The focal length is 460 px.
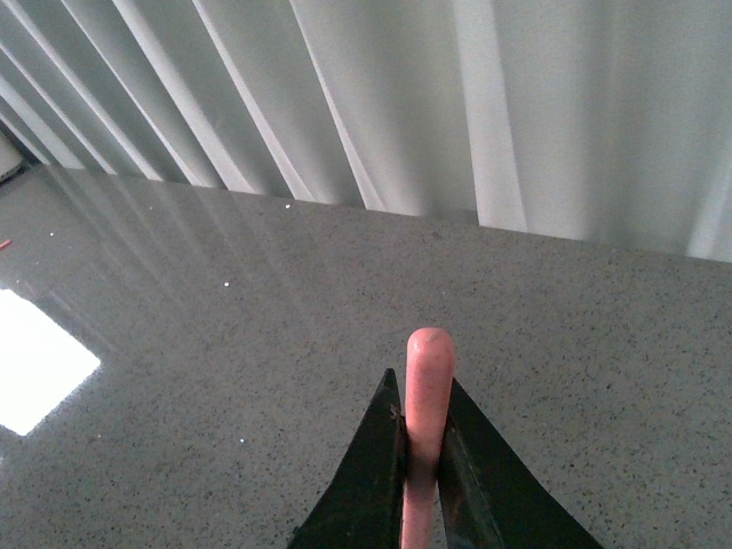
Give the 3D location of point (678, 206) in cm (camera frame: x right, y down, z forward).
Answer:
(27.3, -6.5, 39.4)

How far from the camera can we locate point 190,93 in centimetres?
60.8

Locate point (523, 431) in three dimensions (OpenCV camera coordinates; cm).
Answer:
(11.1, 10.7, 32.1)

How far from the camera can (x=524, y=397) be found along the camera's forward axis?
1.113 ft

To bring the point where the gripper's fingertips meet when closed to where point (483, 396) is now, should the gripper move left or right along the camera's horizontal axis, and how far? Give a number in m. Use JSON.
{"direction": "right", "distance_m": 0.082}

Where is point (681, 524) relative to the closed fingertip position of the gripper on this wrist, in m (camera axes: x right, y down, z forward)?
(0.171, 0.116, 0.156)

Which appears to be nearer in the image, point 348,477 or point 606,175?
point 348,477

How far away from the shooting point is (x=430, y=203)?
0.548 metres

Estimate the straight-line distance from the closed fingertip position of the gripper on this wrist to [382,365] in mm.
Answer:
307

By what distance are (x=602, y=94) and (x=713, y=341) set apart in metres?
0.208

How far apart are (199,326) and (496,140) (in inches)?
14.96

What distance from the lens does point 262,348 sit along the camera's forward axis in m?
0.469

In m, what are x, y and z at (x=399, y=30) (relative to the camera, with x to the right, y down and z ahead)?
(0.029, -0.223, 0.403)

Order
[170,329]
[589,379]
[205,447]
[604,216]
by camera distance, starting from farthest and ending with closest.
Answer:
1. [170,329]
2. [604,216]
3. [205,447]
4. [589,379]

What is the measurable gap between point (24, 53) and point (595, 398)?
3.363 ft

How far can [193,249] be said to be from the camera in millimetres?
667

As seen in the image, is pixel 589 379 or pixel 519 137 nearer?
pixel 589 379

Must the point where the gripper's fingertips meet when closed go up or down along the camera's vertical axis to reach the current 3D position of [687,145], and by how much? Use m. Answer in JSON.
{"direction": "up", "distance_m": 0.128}

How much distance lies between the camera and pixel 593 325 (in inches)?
14.31

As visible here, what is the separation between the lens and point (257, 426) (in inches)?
15.69

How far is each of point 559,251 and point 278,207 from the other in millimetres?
404

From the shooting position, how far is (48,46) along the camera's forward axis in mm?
722

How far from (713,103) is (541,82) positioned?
115 millimetres

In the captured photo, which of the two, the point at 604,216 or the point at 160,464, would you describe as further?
the point at 604,216

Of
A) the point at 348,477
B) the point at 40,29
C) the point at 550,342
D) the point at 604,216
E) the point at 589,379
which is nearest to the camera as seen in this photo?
the point at 348,477

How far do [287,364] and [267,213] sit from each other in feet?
0.992

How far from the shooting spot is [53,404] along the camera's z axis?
51.1 cm
